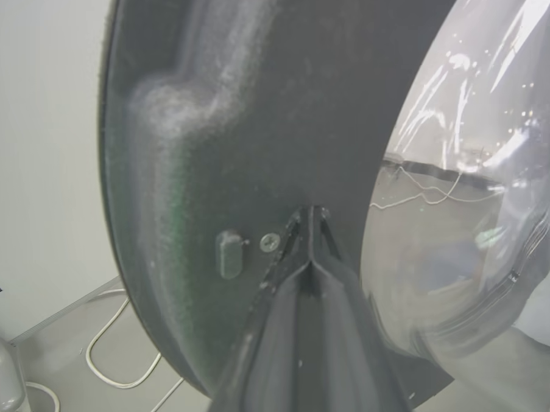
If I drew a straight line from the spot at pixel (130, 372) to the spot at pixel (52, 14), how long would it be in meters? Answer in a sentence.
The Euclidean distance from the spot at pixel (130, 372) to the spot at pixel (52, 14) measures 0.696 m.
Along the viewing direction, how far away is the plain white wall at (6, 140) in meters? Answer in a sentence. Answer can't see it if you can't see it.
In camera coordinates, the plain white wall at (6, 140) has a depth of 0.567 m.
